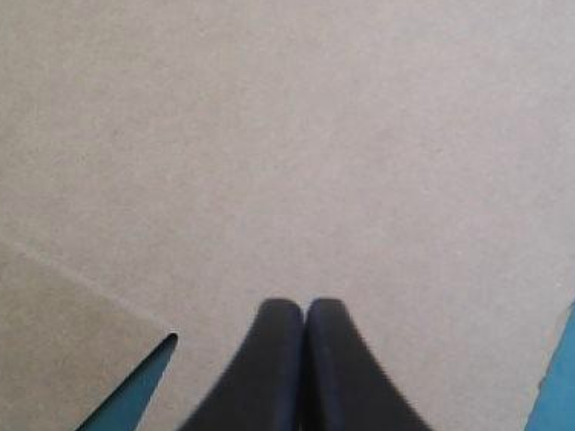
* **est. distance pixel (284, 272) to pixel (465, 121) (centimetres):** 7.4
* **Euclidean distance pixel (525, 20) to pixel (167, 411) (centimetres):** 16.6
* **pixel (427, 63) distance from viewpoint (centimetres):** 24.3
